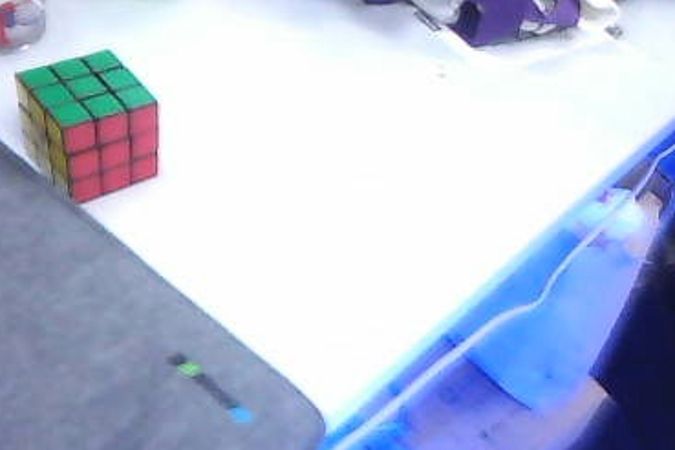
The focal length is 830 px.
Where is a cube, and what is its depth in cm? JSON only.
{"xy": [86, 108], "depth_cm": 44.8}
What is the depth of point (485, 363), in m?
0.94
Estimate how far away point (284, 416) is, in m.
0.36
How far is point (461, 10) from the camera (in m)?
0.67
